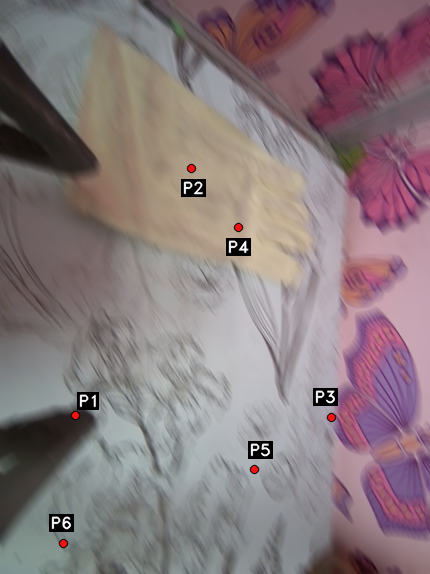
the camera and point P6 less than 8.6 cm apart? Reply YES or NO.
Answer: NO.
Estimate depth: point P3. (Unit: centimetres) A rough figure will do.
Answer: 36 cm.
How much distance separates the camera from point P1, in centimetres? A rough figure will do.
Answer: 9 cm.
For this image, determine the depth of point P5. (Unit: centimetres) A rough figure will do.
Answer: 25 cm.
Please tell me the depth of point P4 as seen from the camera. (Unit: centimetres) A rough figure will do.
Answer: 23 cm.
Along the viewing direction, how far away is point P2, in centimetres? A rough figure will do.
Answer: 20 cm.
